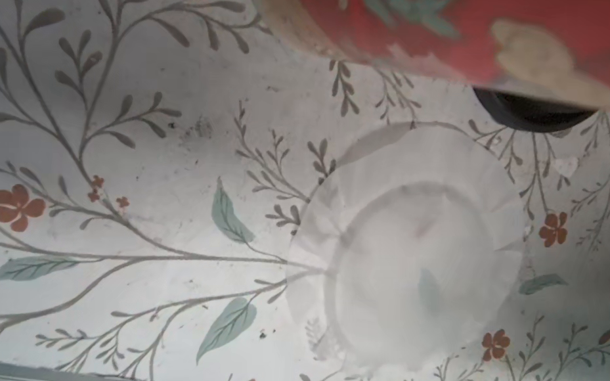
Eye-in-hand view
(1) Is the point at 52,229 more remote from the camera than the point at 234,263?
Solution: no
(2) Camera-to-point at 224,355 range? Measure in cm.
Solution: 18.8
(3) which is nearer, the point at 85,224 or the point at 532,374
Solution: point at 85,224
